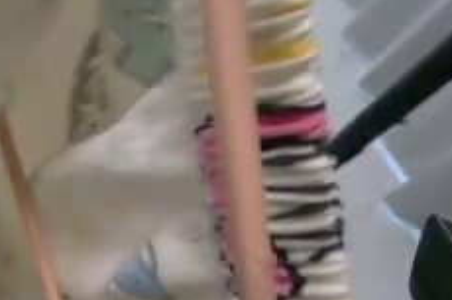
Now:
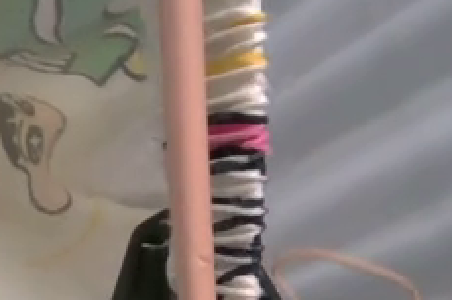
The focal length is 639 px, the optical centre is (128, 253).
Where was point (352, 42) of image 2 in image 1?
out of view
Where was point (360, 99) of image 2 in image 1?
out of view
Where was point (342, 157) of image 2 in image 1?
out of view
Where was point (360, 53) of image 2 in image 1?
out of view
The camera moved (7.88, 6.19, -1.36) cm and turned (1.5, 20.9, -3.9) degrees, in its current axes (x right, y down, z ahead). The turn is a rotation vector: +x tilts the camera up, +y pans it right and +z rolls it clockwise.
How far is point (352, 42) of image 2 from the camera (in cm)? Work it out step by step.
In image 1: out of view, so can't triangulate
Depth ≈ 131.3 cm
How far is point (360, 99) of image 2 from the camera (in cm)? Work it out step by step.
In image 1: out of view, so can't triangulate
Depth ≈ 128.6 cm
